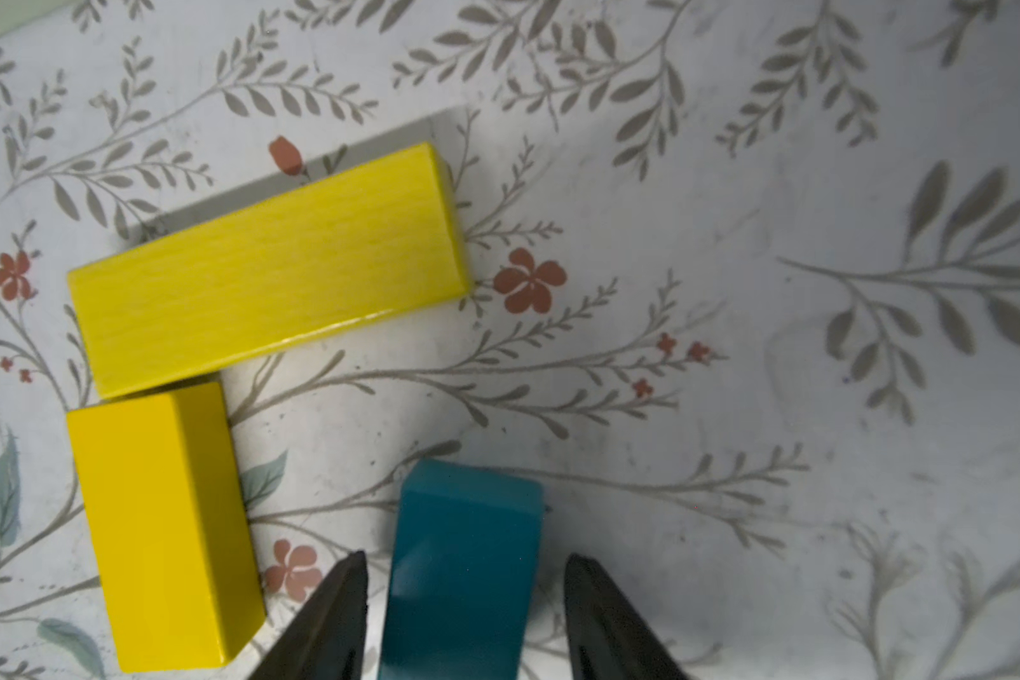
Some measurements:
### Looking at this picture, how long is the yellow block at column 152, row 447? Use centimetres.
about 6.0cm

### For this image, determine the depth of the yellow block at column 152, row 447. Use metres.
about 0.096m

